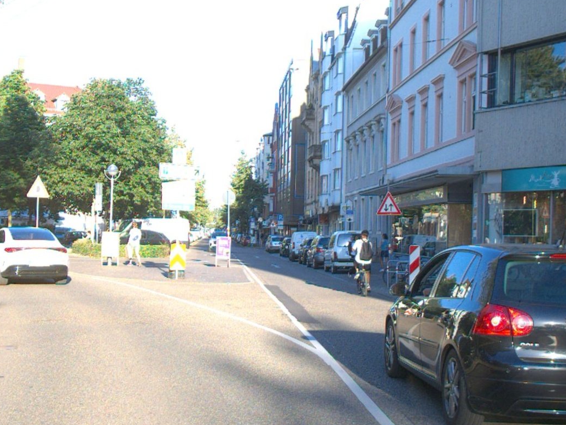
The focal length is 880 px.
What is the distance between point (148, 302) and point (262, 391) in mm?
10654

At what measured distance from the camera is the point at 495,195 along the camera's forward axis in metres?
31.8

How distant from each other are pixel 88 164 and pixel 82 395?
40629 millimetres

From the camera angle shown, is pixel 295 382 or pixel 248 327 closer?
pixel 295 382

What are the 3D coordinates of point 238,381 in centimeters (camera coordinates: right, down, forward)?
(-46, 169, 923)

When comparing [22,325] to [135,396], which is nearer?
[135,396]

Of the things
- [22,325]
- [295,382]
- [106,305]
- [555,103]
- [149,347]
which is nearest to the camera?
[295,382]

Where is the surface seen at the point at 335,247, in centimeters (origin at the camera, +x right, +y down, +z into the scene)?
(222, 145, 3811)

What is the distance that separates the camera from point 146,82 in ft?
192

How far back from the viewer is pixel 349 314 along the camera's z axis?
1770 centimetres

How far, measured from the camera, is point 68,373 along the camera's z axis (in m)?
9.50

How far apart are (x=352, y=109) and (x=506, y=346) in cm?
5642

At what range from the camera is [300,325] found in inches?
594

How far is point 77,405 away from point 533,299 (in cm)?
397

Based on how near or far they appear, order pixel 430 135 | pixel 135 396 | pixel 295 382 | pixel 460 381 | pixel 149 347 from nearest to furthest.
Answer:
pixel 460 381 → pixel 135 396 → pixel 295 382 → pixel 149 347 → pixel 430 135

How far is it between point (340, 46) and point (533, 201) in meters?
37.4

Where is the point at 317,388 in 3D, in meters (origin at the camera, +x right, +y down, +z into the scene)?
(0.34, 1.69, 8.91)

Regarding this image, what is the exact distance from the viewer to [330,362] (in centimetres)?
1072

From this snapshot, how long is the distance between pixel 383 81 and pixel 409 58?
303 inches

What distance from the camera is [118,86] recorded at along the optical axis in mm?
51647

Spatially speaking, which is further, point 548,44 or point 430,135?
point 430,135

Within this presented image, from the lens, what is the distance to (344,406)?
801 centimetres

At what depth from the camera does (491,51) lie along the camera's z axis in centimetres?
3117
